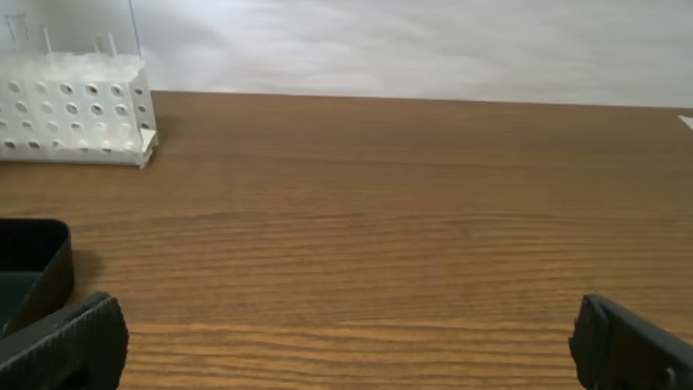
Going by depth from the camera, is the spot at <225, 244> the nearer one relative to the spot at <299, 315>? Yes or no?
no
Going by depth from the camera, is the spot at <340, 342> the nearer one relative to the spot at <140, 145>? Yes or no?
yes
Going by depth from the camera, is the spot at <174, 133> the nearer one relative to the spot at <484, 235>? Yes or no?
no
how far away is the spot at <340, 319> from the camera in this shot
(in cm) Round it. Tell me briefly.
The depth is 31 centimetres.
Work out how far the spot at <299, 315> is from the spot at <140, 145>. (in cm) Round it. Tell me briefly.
approx 25 centimetres
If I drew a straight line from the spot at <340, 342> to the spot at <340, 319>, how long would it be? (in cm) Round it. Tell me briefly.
It's about 2 centimetres.
